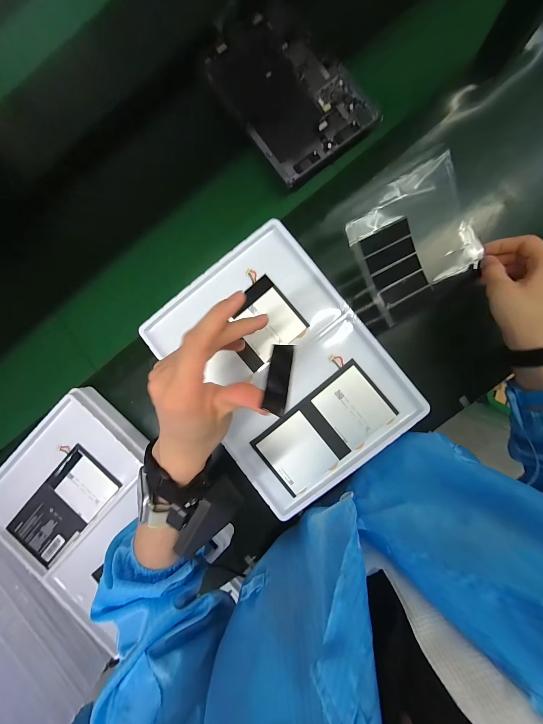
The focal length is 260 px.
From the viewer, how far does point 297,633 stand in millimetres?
215

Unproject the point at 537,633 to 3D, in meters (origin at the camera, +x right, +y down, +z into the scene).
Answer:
(0.142, 0.145, 0.140)

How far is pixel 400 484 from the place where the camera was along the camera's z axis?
30.6 cm

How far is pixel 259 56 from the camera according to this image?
39.3cm

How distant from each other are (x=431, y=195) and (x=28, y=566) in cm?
79.4

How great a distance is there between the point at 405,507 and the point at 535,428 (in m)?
0.183

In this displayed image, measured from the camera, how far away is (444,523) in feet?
0.786

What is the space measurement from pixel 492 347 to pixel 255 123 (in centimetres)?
47.3

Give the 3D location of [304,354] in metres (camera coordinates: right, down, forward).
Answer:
(0.044, -0.010, 0.349)

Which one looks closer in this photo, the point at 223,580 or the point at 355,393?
the point at 355,393

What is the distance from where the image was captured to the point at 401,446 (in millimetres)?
338

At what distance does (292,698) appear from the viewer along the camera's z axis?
0.584 ft

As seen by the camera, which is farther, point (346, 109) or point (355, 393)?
point (346, 109)

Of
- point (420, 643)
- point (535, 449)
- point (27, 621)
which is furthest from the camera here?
point (27, 621)

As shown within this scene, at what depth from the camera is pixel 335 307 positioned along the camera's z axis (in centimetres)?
34.1

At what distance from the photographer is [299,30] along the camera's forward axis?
384 millimetres

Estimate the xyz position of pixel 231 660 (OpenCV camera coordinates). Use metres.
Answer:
(-0.035, 0.257, 0.227)

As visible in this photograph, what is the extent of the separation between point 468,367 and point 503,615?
30.4 cm

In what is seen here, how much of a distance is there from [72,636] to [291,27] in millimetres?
941

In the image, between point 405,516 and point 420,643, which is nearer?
point 420,643

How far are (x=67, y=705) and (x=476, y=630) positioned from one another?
1.659ft

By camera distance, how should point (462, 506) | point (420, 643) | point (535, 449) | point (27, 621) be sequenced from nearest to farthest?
point (420, 643), point (462, 506), point (535, 449), point (27, 621)

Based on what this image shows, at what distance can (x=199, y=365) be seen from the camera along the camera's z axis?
7.02 inches
